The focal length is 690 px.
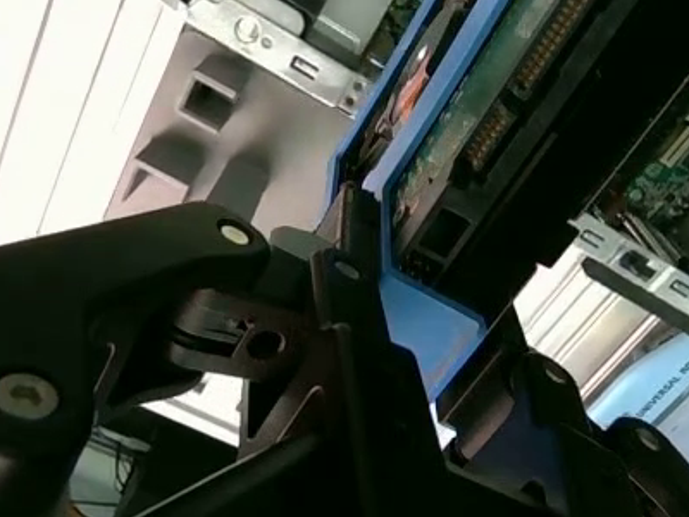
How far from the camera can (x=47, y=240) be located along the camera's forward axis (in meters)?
0.09

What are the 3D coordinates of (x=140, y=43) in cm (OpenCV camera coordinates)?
(-13.0, -13.7, 45.0)

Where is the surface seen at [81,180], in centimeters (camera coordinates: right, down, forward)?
(-18.6, -5.5, 49.4)

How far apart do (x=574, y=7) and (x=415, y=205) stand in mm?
48

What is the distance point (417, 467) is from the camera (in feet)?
0.26

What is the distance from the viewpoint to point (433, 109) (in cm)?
15.6

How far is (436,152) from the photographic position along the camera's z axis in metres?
0.15

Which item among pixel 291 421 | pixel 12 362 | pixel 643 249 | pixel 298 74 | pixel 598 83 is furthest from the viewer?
pixel 643 249

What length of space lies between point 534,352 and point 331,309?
1.95 inches

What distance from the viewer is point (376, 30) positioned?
289 millimetres

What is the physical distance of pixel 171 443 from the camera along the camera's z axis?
4.544 feet

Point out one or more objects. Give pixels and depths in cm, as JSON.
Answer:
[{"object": "disk", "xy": [540, 56], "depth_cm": 12.5}]

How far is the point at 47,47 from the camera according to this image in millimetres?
453

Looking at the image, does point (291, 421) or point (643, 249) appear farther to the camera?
point (643, 249)

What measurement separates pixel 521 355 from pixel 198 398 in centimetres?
48.4

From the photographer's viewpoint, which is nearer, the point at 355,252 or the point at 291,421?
the point at 291,421

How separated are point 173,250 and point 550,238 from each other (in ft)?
0.24

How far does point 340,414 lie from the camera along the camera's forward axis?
8.6 centimetres
